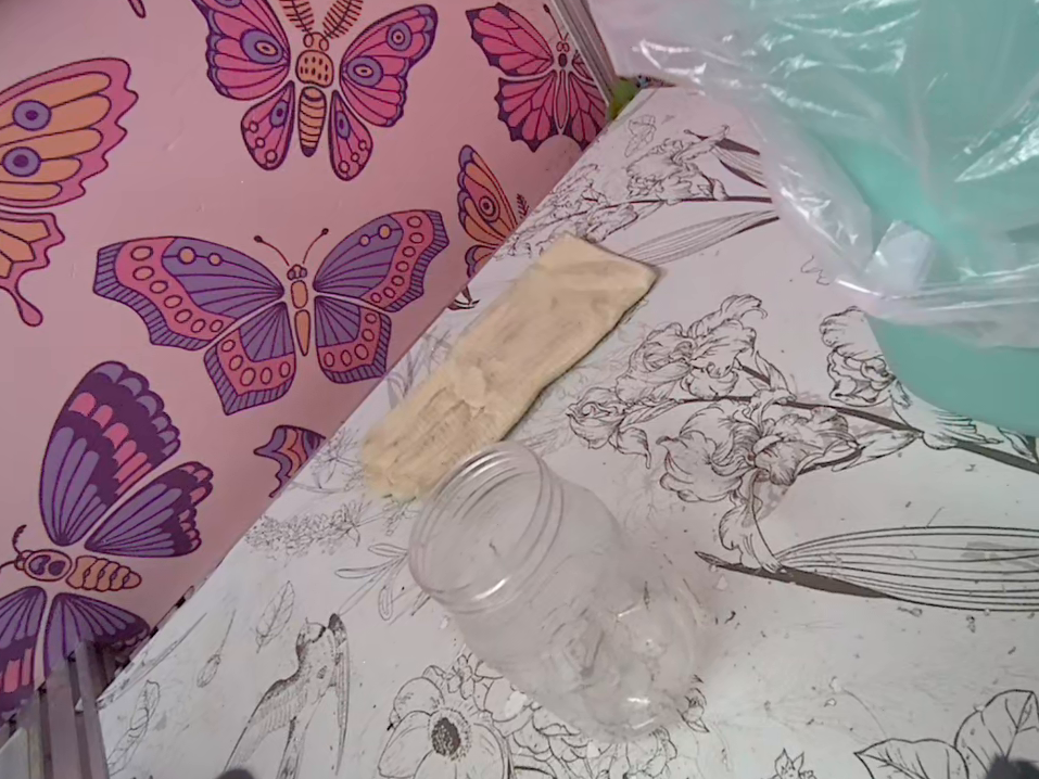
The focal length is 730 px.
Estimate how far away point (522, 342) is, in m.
0.560
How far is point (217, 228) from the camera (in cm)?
62.2
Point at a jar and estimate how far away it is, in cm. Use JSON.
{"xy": [570, 603], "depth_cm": 26.5}
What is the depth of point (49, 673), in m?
0.622
